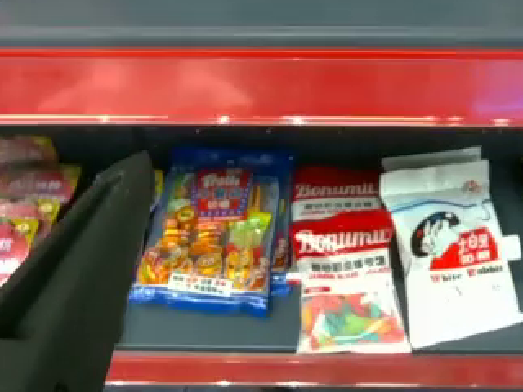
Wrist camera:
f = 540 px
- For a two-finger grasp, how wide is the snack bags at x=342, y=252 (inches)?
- 4.1 inches.
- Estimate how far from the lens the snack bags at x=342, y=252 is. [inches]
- 24.8 inches.
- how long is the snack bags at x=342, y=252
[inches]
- 6.5 inches.
